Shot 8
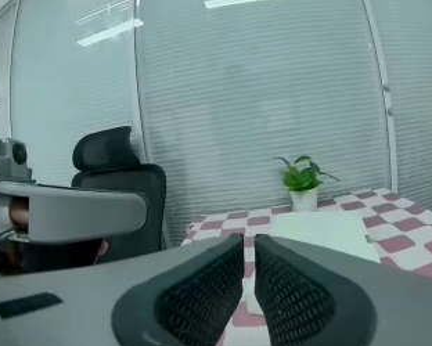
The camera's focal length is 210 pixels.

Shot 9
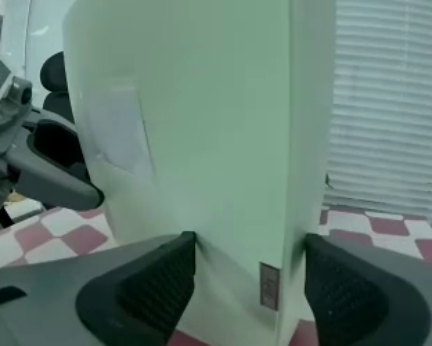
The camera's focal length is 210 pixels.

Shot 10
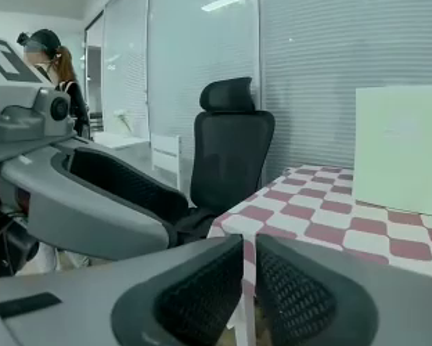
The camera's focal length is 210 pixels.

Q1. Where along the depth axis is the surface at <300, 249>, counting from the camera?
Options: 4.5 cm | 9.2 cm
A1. 9.2 cm

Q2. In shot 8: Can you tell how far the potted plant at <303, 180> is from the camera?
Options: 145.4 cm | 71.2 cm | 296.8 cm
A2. 71.2 cm

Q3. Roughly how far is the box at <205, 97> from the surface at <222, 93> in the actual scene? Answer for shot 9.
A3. 0.8 cm

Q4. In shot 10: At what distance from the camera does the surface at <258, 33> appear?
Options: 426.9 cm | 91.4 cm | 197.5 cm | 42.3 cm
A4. 91.4 cm

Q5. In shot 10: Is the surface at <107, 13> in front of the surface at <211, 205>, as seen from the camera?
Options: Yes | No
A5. No

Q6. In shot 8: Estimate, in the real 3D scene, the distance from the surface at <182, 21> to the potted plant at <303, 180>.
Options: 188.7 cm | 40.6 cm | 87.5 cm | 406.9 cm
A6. 87.5 cm

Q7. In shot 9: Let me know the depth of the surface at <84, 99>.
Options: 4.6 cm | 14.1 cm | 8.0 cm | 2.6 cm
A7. 14.1 cm

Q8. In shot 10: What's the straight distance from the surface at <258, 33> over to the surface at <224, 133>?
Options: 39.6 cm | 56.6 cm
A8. 56.6 cm

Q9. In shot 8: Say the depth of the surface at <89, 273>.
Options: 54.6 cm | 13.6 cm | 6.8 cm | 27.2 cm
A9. 6.8 cm

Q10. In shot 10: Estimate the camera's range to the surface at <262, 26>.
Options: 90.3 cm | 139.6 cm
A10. 90.3 cm

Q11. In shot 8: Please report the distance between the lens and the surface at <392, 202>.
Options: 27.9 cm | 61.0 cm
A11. 61.0 cm

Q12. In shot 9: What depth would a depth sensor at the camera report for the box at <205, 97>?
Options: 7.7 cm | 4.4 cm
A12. 7.7 cm

